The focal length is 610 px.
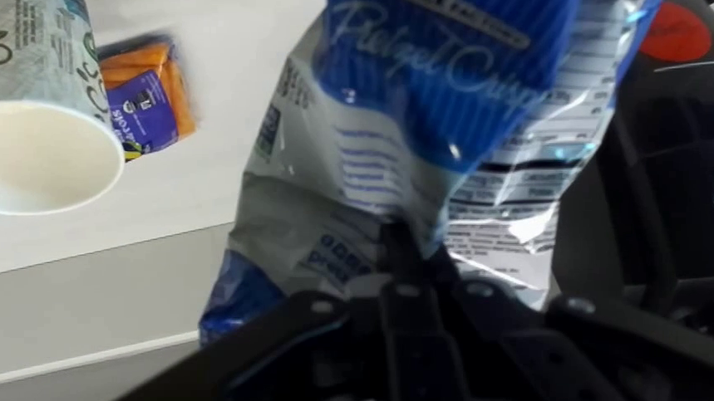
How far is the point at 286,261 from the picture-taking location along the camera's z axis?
0.519 feet

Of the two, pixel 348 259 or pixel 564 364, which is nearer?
pixel 564 364

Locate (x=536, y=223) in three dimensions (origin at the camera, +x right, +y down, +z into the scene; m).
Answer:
(0.044, 0.006, 0.158)

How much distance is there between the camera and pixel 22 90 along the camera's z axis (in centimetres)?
24.5

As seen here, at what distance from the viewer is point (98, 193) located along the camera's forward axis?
0.304 meters

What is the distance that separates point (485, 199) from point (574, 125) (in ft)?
0.083

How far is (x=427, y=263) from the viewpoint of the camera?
0.146 m

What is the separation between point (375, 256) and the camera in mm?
152

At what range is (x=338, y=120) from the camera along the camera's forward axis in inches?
5.55

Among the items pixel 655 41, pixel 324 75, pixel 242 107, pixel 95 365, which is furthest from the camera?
pixel 95 365

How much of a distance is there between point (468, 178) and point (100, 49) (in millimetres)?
305

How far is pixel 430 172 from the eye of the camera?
13.7 centimetres

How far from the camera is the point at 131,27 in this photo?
36.1cm

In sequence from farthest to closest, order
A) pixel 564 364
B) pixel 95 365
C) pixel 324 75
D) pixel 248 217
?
1. pixel 95 365
2. pixel 248 217
3. pixel 324 75
4. pixel 564 364

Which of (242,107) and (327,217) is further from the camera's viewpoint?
(242,107)

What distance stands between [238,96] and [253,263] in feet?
0.986

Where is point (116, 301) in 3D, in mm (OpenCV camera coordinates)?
(-223, 94, 546)

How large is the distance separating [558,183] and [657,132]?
0.809 feet

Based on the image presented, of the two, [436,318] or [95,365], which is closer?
[436,318]

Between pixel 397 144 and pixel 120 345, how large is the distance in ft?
1.544

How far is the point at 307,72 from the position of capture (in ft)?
0.464

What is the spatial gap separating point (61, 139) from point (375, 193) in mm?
237

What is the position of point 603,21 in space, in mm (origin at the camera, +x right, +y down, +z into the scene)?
(49, -36, 129)
